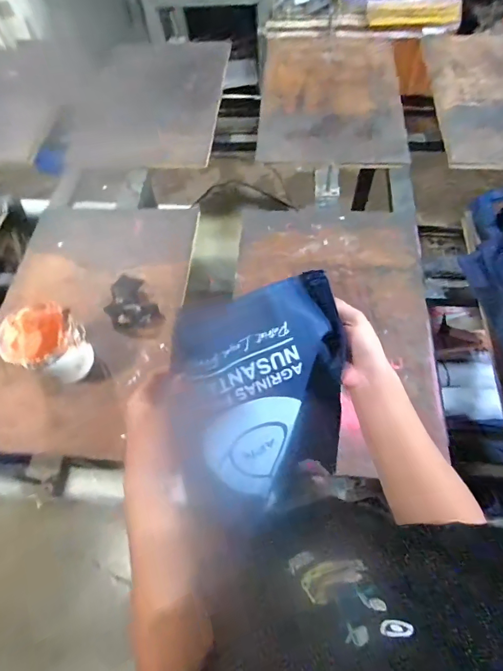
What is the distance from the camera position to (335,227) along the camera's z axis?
0.92m

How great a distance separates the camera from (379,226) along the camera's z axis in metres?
0.90

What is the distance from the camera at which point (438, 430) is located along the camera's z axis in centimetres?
68.8

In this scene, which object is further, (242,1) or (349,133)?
(242,1)

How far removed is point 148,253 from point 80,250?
20.3 cm

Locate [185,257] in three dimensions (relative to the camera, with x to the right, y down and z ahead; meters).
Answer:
(-0.157, -0.185, 0.935)

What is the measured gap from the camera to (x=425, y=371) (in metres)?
0.73

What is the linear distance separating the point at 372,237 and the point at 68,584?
2190 mm

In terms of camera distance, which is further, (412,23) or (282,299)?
(412,23)

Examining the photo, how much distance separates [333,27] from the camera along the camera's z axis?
5.838ft

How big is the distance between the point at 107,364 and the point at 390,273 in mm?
605

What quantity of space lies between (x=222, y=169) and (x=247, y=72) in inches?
29.02

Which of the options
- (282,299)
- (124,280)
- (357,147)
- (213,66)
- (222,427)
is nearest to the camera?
(282,299)

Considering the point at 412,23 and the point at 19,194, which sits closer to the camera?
the point at 412,23

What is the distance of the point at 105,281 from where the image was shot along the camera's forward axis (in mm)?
922

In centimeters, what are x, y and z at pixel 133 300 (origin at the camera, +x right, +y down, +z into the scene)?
(-24.0, -7.1, 80.0)

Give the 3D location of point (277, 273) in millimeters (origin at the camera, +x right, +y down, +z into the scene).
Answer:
(58, -136, 865)

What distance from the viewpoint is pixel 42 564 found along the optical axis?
1.96 metres

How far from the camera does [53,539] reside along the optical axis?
6.468 ft

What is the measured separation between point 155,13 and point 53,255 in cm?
169.2

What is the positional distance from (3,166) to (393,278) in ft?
5.86

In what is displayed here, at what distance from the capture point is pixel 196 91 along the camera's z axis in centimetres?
179.4

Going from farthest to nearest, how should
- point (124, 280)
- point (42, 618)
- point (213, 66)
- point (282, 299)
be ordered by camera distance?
1. point (42, 618)
2. point (213, 66)
3. point (124, 280)
4. point (282, 299)
